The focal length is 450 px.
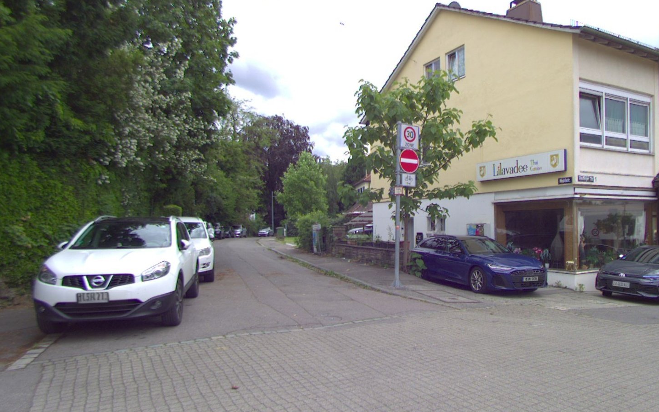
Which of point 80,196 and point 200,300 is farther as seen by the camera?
point 80,196

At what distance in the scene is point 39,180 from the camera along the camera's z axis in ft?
29.5

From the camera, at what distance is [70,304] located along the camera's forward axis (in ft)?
19.8

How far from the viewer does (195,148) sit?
15.2 m

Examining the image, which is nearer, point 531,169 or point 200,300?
point 200,300

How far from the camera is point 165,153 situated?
41.3 feet

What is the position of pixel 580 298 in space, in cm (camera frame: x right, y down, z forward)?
(614, 218, 1053)

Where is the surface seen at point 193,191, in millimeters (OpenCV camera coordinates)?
(-10901, -1099, 37878)

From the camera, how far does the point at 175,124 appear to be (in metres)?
14.0

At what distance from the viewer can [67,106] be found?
31.8ft

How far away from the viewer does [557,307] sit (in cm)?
897

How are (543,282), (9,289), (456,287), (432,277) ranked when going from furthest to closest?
(432,277) → (456,287) → (543,282) → (9,289)

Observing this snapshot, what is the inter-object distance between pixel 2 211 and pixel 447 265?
10047 millimetres

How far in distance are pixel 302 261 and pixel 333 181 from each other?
146 feet

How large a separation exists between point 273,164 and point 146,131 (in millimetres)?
66443

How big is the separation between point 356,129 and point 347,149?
1.35 meters

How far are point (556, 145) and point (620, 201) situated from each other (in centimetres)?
307

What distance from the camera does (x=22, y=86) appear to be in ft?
24.0

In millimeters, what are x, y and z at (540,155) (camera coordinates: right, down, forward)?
(6360, -1443, 13216)

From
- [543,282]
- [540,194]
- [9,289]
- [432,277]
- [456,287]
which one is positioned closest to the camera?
[9,289]

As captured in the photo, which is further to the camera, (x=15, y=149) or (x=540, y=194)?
(x=540, y=194)

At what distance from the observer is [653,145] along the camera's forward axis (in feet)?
46.7

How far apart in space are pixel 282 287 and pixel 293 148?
234ft
